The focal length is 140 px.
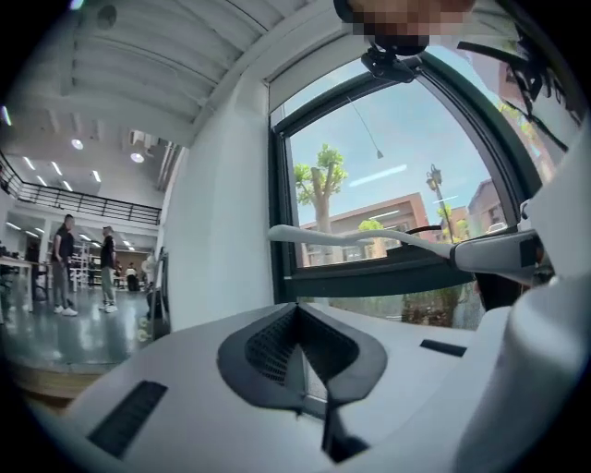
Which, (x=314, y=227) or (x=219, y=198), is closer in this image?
(x=219, y=198)

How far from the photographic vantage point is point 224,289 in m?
0.36

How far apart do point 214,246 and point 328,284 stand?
0.37 m

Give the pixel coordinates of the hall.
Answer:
(65,263)

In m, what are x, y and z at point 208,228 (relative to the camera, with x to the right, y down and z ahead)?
(-0.258, -0.021, 0.375)

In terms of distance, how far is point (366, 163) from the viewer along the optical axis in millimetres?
493

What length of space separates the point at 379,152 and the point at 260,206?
0.53m

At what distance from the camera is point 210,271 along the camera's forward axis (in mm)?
342

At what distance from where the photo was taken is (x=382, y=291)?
33.4 cm

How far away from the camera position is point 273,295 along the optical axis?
1.628 ft

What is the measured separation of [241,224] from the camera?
449 mm

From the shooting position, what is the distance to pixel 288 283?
52.9 centimetres

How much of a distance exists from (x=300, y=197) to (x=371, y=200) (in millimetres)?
317

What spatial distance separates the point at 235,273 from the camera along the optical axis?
39.6cm

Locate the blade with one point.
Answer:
[332, 239]

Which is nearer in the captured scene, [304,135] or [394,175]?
[394,175]

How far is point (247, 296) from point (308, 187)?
0.53m

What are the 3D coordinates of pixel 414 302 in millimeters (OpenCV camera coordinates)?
(368, 207, 325)

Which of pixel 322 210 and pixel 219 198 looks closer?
pixel 219 198
